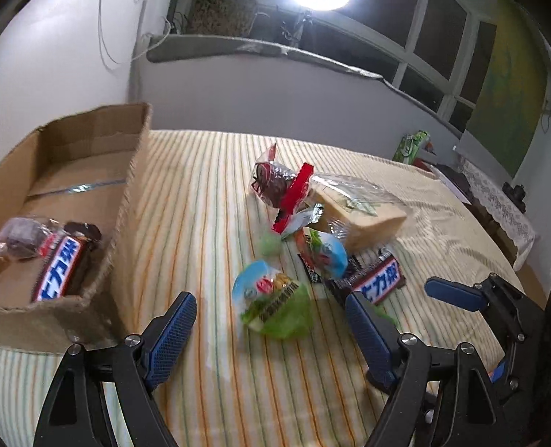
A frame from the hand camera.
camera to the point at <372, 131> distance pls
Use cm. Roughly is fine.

80 centimeters.

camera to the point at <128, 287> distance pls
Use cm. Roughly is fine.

10 centimeters.

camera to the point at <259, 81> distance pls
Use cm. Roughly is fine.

60 centimeters.

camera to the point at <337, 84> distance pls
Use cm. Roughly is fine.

65 centimeters.

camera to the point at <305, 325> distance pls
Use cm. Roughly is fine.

11 centimeters.

